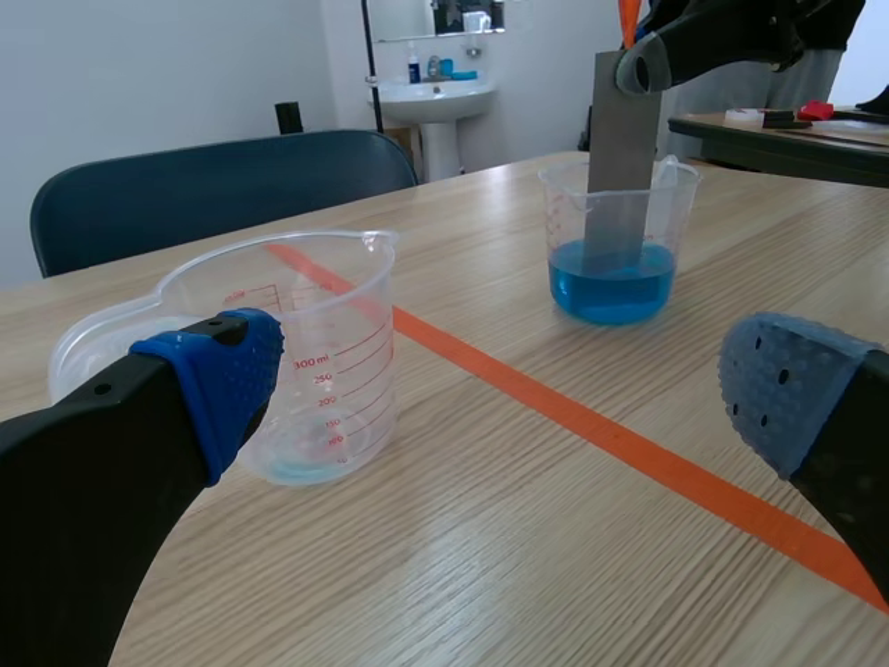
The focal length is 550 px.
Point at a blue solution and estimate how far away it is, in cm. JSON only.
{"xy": [625, 295], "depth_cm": 32.6}
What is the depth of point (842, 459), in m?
0.080
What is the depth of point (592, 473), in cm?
22.7
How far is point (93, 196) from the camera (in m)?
0.565
